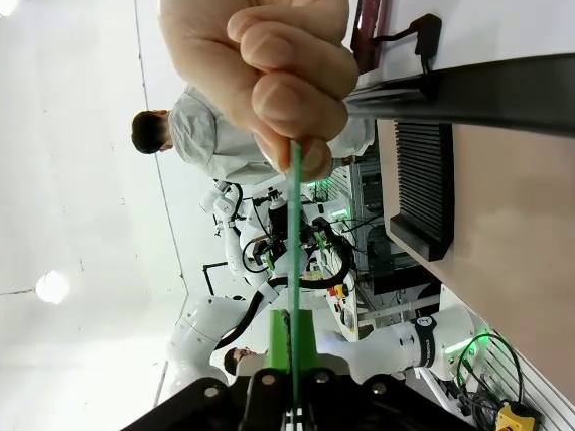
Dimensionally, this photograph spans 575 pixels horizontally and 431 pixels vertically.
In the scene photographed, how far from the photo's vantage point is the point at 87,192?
490.1cm

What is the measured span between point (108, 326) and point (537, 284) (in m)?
5.489

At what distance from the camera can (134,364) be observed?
3882mm

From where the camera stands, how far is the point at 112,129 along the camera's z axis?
4.822 metres

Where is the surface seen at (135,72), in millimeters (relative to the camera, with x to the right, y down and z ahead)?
(-2220, -2131, 4744)

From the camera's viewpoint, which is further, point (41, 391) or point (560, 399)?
point (41, 391)

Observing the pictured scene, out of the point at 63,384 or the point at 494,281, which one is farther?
the point at 63,384

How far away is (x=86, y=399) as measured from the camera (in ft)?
10.484

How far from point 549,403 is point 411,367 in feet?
1.142

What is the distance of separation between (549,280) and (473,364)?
49.7cm

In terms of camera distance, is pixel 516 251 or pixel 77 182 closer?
pixel 516 251

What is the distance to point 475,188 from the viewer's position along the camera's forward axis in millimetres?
488

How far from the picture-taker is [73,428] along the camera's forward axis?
273.0 cm

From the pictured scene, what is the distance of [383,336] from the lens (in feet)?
2.551

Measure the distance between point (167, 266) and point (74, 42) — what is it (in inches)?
150.78

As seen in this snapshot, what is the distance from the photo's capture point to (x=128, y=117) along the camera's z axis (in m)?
4.860

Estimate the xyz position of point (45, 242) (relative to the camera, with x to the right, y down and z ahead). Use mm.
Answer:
(-3782, 388, 4803)

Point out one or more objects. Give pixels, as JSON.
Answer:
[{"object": "PCB", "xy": [294, 232]}]
